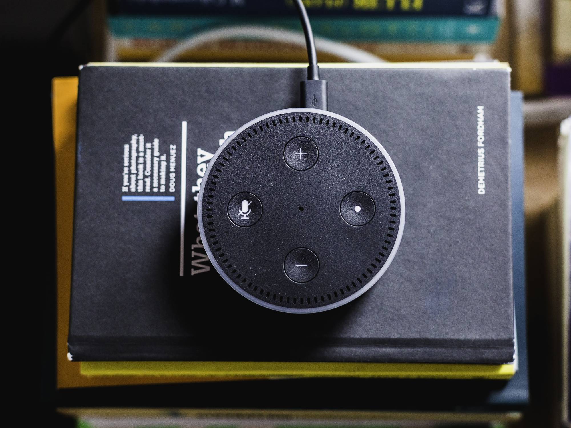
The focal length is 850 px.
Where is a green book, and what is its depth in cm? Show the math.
Pixel: (322, 26)
Edges: (108, 21), (496, 29)
Size in pixels = √((496 − 108)² + (29 − 21)²) = 388 px
Actual size ≈ 21.1 cm
Depth = focal length × actual size / size in pixels = 850 × 21.1 / 388 = 46.2 cm
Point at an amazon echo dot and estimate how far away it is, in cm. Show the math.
Pixel: (300, 210)
Edges: (199, 224), (403, 197)
Size in pixels = √((403 − 199)² + (224 − 197)²) = 206 px
Actual size ≈ 8.4 cm
Depth = focal length × actual size / size in pixels = 850 × 8.4 / 206 = 34.7 cm
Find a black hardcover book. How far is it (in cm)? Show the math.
Pixel: (226, 324)
Edges: (75, 214), (510, 218)
Size in pixels = √((510 − 75)² + (218 − 214)²) = 435 px
Actual size ≈ 18.9 cm
Depth = focal length × actual size / size in pixels = 850 × 18.9 / 435 = 36.9 cm
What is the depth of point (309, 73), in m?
0.367
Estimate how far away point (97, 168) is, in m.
0.374
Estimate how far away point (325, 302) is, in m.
0.347
